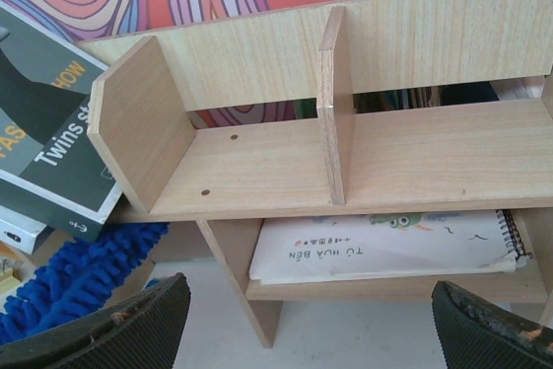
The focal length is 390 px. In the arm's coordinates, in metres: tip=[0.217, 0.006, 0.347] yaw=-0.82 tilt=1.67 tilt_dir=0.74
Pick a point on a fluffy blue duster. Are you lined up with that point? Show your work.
Fluffy blue duster: at (71, 288)
Spot straight below the gripper: below the image
Gap right in the image ≈ -0.233 m
Gap up in the image ≈ 0.114 m
Image right, in the arm's axes = (cos(yaw), sin(yaw)) = (cos(-0.82), sin(-0.82)) = (0.682, -0.731)
Image up, in the arm's axes = (-sin(yaw), cos(yaw)) = (0.731, 0.682)
Move = gap right × image right + gap up × image up = -0.233 × (0.682, -0.731) + 0.114 × (0.731, 0.682) = (-0.076, 0.248) m
Target = tip + move = (0.217, 0.006) + (-0.076, 0.248) = (0.141, 0.254) m
Distance to move = √((-0.076)² + 0.248²) = 0.259 m
Lined up (within 0.02 m)? 0.259 ≥ 0.02, so no
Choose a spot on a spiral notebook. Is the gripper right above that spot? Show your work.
Spiral notebook: at (417, 244)
Spot straight below the gripper: below the image
Gap right in the image ≈ 0.076 m
Gap up in the image ≈ 0.204 m
Image right, in the arm's axes = (cos(yaw), sin(yaw)) = (cos(-0.82), sin(-0.82)) = (0.682, -0.731)
Image up, in the arm's axes = (-sin(yaw), cos(yaw)) = (0.731, 0.682)
Move = gap right × image right + gap up × image up = 0.076 × (0.682, -0.731) + 0.204 × (0.731, 0.682) = (0.201, 0.084) m
Target = tip + move = (0.217, 0.006) + (0.201, 0.084) = (0.418, 0.090) m
Distance to move = √(0.201² + 0.084²) = 0.218 m
Lined up (within 0.02 m)? 0.218 ≥ 0.02, so no
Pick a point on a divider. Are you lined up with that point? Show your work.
Divider: at (141, 132)
Spot straight below the gripper: below the image
Gap right in the image ≈ -0.166 m
Gap up in the image ≈ 0.225 m
Image right, in the arm's axes = (cos(yaw), sin(yaw)) = (cos(-0.82), sin(-0.82)) = (0.682, -0.731)
Image up, in the arm's axes = (-sin(yaw), cos(yaw)) = (0.731, 0.682)
Move = gap right × image right + gap up × image up = -0.166 × (0.682, -0.731) + 0.225 × (0.731, 0.682) = (0.051, 0.275) m
Target = tip + move = (0.217, 0.006) + (0.051, 0.275) = (0.268, 0.281) m
Distance to move = √(0.051² + 0.275²) = 0.280 m
Lined up (within 0.02 m)? 0.280 ≥ 0.02, so no
